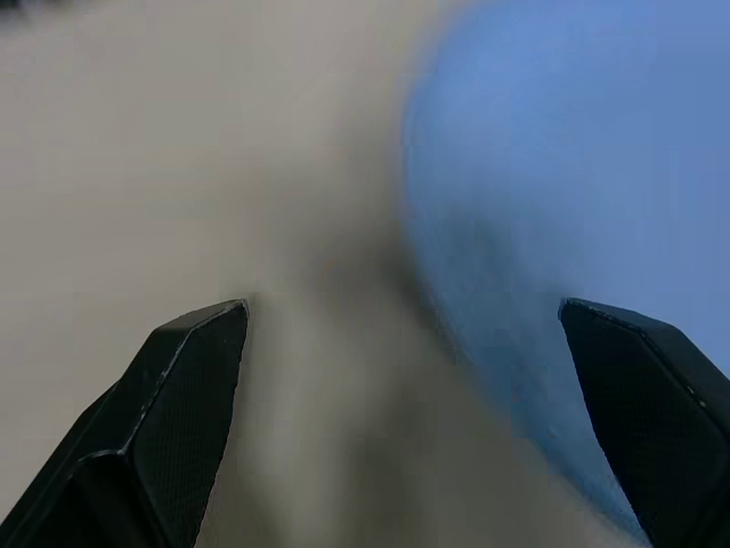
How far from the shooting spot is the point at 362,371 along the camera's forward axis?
10.4 centimetres

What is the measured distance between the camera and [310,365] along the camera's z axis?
10.4cm

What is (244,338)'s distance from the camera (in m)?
0.10

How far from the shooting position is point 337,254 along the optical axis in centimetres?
11.7

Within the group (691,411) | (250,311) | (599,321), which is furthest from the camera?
(250,311)

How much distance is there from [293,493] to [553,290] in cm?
7.6

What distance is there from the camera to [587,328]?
0.301ft

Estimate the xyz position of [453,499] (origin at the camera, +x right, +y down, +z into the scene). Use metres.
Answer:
(0.018, 0.046, 0.091)

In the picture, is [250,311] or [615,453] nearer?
[615,453]

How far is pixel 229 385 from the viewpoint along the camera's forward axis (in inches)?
3.52

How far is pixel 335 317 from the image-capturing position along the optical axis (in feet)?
0.36

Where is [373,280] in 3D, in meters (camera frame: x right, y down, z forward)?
(0.002, 0.001, 0.114)

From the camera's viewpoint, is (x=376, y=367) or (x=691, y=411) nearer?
(x=691, y=411)

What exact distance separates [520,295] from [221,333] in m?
0.07

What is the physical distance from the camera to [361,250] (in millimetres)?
117

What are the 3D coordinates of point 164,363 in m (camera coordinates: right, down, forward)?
(-0.030, 0.013, 0.067)

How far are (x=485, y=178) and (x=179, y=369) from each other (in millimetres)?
88

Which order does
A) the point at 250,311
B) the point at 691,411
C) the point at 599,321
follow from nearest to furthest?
the point at 691,411 → the point at 599,321 → the point at 250,311

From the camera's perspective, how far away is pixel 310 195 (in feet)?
0.39

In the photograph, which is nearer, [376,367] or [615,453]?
[615,453]

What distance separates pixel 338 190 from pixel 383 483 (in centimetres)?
7.2

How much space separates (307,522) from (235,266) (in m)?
0.06

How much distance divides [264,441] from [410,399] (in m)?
0.03
